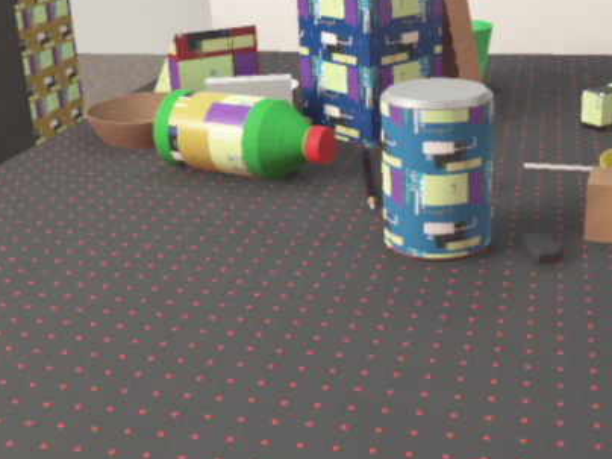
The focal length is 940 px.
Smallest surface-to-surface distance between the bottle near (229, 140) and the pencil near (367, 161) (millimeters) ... 31
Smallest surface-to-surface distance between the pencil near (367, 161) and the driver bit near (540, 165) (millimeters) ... 130
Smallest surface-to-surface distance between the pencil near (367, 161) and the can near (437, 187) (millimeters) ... 40
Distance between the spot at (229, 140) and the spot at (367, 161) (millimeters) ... 122
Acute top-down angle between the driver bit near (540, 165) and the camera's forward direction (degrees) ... 71
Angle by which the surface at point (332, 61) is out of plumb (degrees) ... 0
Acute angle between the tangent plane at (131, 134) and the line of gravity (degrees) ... 28
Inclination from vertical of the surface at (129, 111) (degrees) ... 30
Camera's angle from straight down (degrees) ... 68
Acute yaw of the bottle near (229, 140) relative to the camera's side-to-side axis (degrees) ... 31
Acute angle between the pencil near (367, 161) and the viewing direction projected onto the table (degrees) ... 2
